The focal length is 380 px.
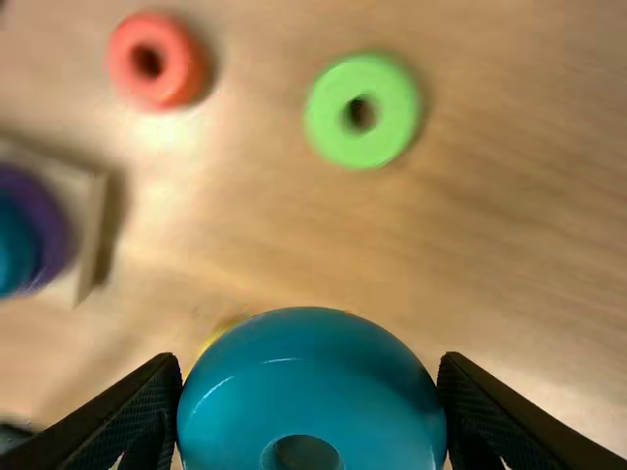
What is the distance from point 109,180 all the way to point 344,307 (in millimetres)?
156

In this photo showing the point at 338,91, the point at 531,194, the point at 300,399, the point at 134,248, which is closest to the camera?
the point at 300,399

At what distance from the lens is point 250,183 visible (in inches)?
8.19

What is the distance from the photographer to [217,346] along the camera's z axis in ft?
0.274

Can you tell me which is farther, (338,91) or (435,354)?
(435,354)

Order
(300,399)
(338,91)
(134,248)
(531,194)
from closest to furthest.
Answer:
(300,399), (338,91), (531,194), (134,248)

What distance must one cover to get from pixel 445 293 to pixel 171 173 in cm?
16.9

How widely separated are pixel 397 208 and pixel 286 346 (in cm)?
14.3

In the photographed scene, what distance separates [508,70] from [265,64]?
115mm

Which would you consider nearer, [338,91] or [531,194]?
[338,91]

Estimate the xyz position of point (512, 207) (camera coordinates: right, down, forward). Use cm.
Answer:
(10.7, -1.5, 19.6)

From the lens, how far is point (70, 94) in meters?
0.202

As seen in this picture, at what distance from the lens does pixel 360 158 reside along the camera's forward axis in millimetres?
177

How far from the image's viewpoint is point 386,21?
17.3 centimetres

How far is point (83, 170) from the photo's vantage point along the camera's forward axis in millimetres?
212

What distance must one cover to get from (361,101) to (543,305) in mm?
154

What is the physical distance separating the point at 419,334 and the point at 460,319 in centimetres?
2.5

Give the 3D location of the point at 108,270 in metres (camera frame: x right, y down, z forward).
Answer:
(-0.125, 0.021, 0.238)

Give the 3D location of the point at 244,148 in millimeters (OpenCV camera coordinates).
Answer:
(-33, -47, 202)

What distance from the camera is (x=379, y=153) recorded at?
0.175 m

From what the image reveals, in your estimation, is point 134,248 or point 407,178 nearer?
point 407,178

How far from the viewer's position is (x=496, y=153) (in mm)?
188

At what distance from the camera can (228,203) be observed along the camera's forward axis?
0.213m
